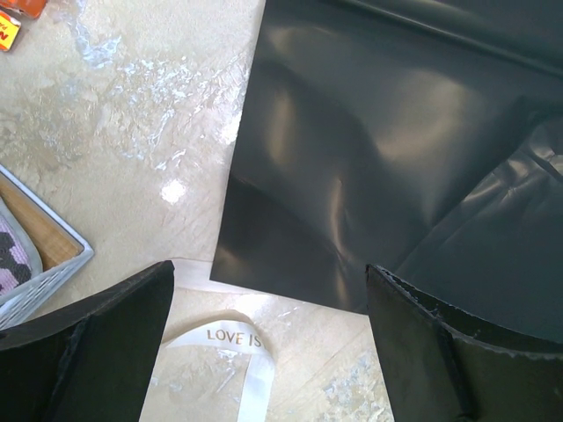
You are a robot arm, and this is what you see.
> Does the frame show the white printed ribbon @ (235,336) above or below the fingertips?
Below.
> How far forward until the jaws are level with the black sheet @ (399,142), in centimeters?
About 16.8 cm.
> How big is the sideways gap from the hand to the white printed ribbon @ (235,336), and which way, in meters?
Left: 0.035 m.
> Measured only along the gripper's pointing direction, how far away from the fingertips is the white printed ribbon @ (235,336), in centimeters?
About 3.5 cm.
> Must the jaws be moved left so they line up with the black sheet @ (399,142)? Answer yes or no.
No.
